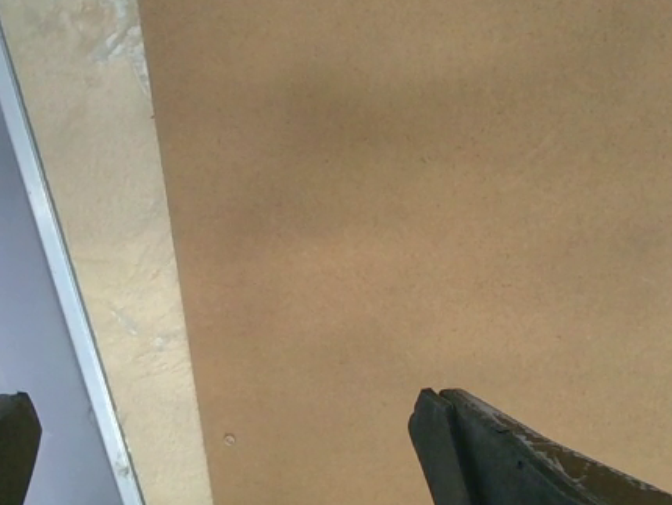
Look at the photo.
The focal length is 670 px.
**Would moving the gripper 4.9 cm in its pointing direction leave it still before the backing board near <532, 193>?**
yes

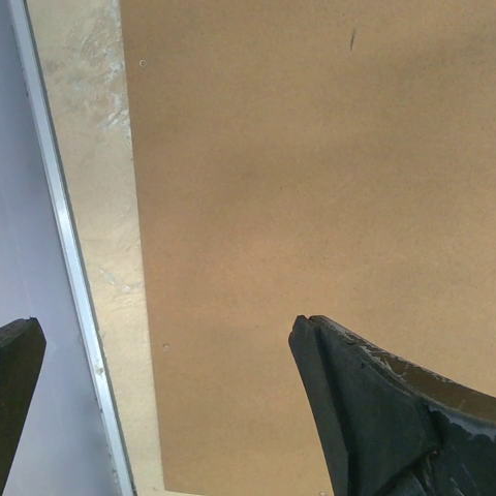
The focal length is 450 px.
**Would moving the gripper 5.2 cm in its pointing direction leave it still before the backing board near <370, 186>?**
yes

